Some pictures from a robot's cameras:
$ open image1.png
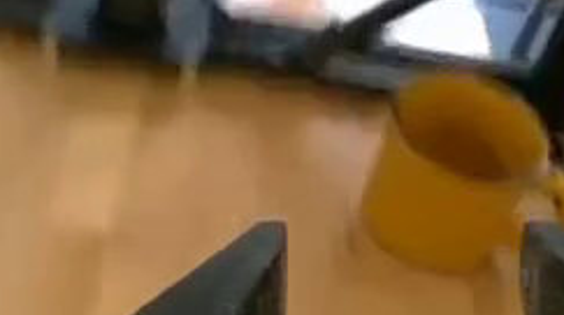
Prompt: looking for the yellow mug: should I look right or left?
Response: right

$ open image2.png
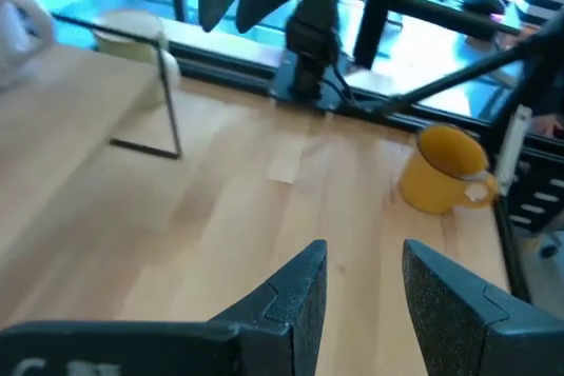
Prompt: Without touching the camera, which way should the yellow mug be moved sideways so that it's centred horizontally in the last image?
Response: left

